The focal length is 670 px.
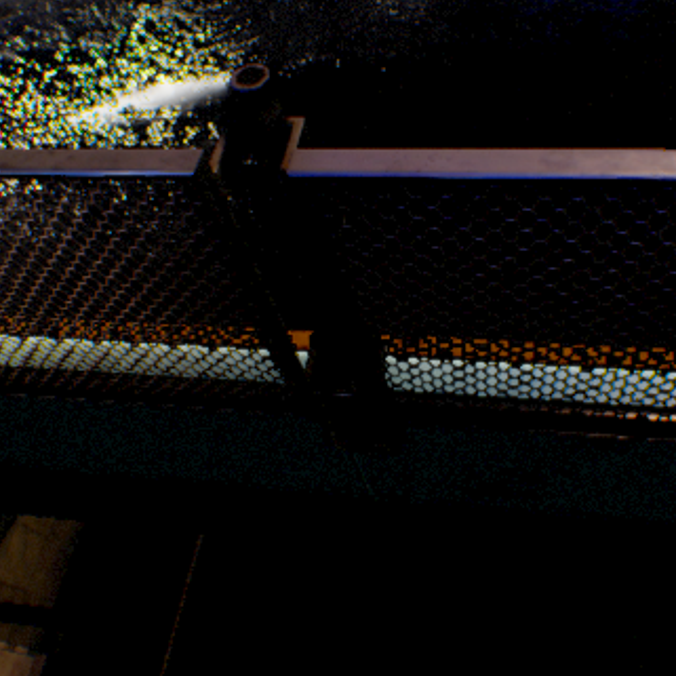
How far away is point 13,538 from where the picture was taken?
19080 mm

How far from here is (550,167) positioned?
122 cm

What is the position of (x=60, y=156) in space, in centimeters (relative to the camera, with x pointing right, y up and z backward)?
(-59, 40, -149)

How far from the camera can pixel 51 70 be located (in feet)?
20.8

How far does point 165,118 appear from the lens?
569 cm

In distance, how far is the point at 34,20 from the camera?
6.88 m

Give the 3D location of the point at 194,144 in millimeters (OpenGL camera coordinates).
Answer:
(-1116, 1582, -5448)

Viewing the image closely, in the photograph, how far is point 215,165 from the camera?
58.8 inches

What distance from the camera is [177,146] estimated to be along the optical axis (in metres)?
5.47

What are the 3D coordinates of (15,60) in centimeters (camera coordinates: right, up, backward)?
(-301, 267, -654)

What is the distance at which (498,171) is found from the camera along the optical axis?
124 centimetres

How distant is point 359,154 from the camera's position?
1327 mm
